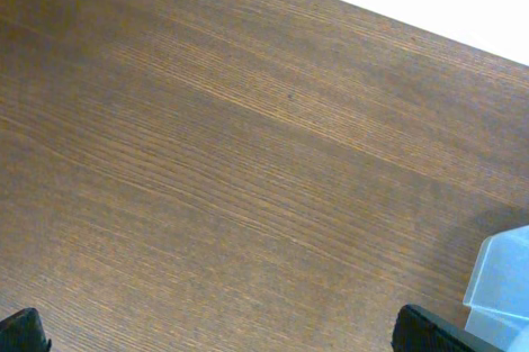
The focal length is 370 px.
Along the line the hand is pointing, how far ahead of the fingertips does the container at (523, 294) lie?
0.168 meters
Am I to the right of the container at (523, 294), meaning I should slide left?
No
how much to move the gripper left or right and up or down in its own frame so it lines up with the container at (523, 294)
0.253 meters right and 0.135 meters down
